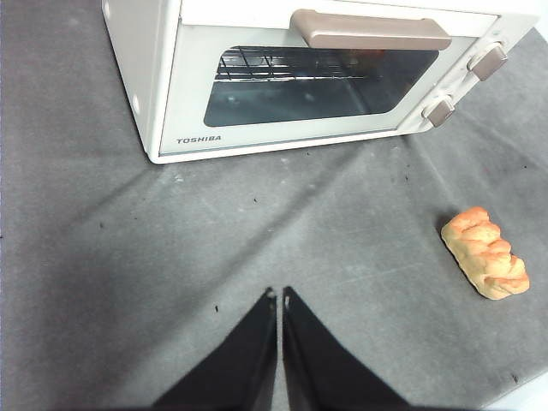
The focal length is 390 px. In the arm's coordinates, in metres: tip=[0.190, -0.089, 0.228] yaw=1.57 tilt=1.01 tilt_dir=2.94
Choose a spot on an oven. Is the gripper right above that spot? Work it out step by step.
Oven: pixel (170, 86)
Going straight down, the gripper lands at: (196, 395)
Error right in the picture ≈ -0.057 m
Error up in the picture ≈ 0.171 m
Picture right, in the arm's axes = (cos(yaw), sin(yaw)) = (cos(1.57), sin(1.57)) = (0.001, 1.000)
Picture up, in the arm's axes = (-sin(yaw), cos(yaw)) = (-1.000, 0.001)
Move = error right × picture right + error up × picture up = -0.057 × (0.001, 1.000) + 0.171 × (-1.000, 0.001) = (-0.171, -0.057) m
New position = tip + move = (0.190, -0.089) + (-0.171, -0.057) = (0.019, -0.146) m
Length of the move = √((-0.171)² + (-0.057)²) = 0.180 m
Lined up (within 0.02 m)? 0.180 ≥ 0.02, so no
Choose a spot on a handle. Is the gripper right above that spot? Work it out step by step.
Handle: pixel (372, 32)
Going straight down, the gripper lands at: (196, 395)
Error right in the picture ≈ 0.069 m
Error up in the picture ≈ 0.198 m
Picture right, in the arm's axes = (cos(yaw), sin(yaw)) = (cos(1.57), sin(1.57)) = (0.001, 1.000)
Picture up, in the arm's axes = (-sin(yaw), cos(yaw)) = (-1.000, 0.001)
Move = error right × picture right + error up × picture up = 0.069 × (0.001, 1.000) + 0.198 × (-1.000, 0.001) = (-0.198, 0.069) m
New position = tip + move = (0.190, -0.089) + (-0.198, 0.069) = (-0.008, -0.020) m
Length of the move = √((-0.198)² + 0.069²) = 0.210 m
Lined up (within 0.02 m)? 0.210 ≥ 0.02, so no
